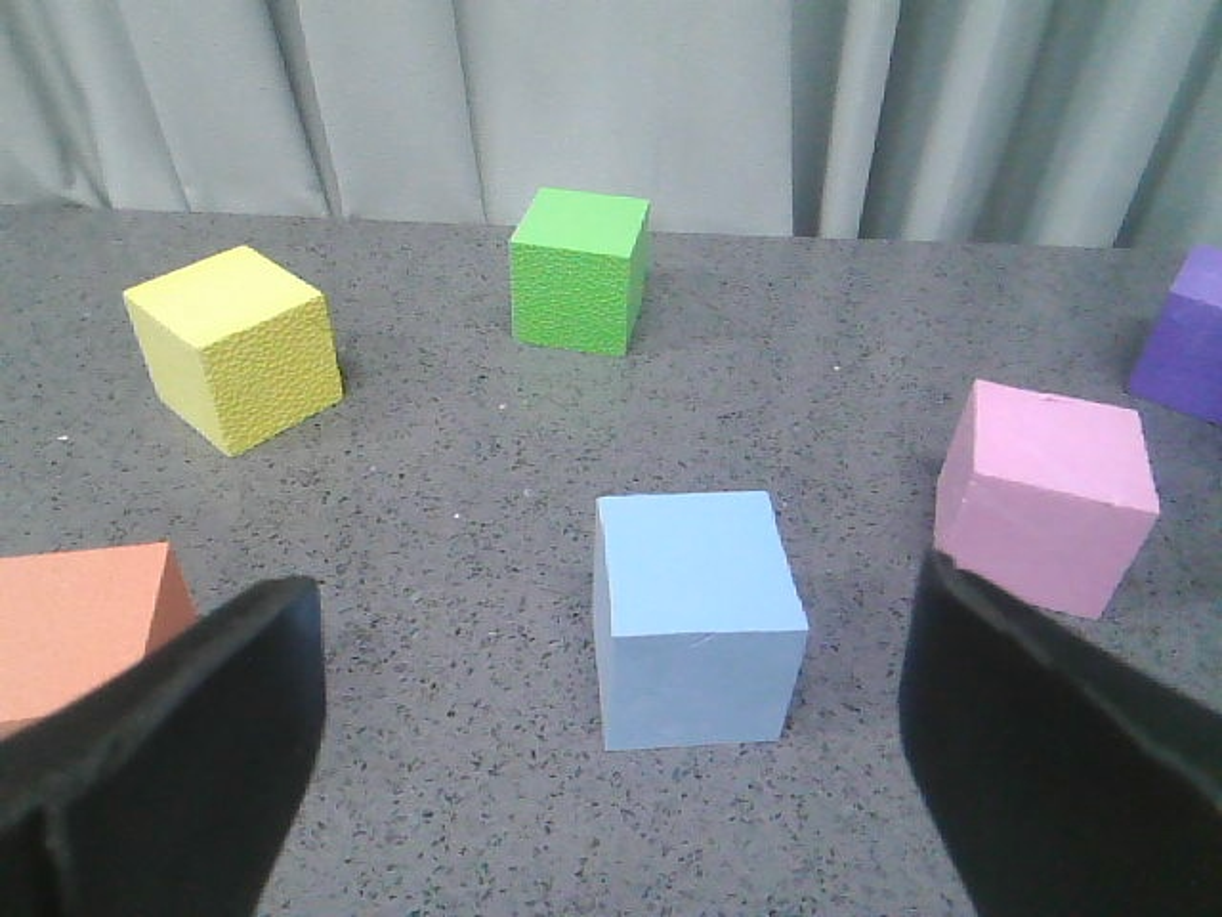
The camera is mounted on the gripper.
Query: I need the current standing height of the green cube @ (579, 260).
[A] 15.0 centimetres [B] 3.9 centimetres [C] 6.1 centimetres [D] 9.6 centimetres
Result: C
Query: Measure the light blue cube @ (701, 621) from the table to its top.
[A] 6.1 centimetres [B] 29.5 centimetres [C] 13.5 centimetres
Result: A
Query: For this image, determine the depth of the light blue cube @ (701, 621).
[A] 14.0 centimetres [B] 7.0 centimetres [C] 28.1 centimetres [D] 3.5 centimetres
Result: C
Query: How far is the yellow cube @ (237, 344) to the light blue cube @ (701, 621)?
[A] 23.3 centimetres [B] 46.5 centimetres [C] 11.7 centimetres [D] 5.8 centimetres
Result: A
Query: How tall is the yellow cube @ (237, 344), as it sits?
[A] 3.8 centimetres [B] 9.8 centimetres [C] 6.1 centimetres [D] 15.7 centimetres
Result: C
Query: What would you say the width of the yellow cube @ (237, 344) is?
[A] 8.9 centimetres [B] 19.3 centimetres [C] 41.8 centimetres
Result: A
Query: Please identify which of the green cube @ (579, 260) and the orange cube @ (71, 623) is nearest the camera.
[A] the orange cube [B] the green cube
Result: A
